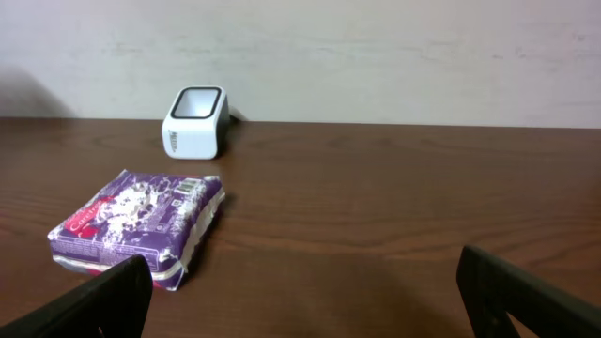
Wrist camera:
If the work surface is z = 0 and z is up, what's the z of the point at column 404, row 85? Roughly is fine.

77 mm

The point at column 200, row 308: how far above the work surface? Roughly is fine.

0 mm

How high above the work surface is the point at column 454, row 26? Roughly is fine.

175 mm

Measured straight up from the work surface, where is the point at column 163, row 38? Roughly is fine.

160 mm

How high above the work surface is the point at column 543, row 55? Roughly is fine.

131 mm

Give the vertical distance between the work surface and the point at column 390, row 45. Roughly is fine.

145 mm

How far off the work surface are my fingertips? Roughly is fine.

162 mm

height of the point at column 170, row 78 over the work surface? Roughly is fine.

87 mm

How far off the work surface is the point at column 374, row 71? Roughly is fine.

102 mm

